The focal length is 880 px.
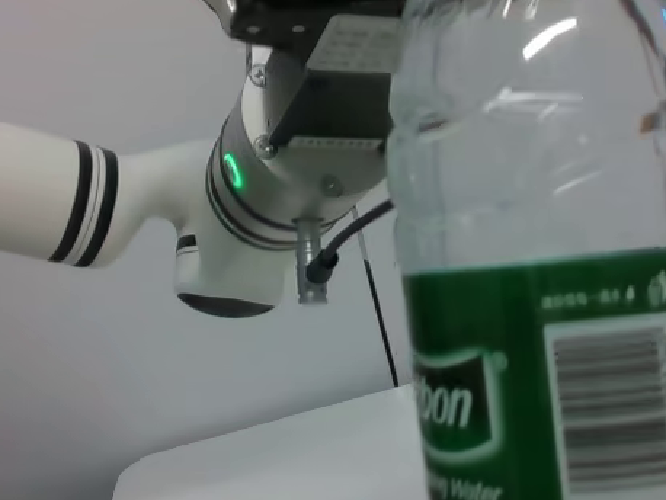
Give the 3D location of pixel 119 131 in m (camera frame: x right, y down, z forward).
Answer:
(-0.164, -0.091, 0.699)

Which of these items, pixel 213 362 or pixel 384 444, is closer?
pixel 384 444

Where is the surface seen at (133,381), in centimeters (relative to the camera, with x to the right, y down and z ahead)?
(-16.6, 11.0, 74.2)

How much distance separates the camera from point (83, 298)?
0.720 metres

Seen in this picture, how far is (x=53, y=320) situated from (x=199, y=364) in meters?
0.121

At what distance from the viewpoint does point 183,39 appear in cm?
69.3

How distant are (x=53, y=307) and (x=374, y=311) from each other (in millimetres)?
264

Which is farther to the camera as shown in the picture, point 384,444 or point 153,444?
point 153,444

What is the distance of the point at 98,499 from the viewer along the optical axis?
0.757 meters

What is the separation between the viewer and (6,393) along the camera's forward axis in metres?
0.726

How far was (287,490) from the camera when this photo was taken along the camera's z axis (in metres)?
0.626

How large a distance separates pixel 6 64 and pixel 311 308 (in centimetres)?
30.0

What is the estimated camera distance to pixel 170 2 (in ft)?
2.251

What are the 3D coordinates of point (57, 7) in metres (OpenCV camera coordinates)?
(-0.202, -0.178, 0.676)

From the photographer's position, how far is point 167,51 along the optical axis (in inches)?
27.28

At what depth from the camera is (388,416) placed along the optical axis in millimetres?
704

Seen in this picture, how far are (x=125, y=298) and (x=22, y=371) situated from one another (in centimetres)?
10.0

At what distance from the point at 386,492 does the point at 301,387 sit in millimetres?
193

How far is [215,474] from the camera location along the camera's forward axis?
681 millimetres

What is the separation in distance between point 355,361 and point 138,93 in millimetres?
287
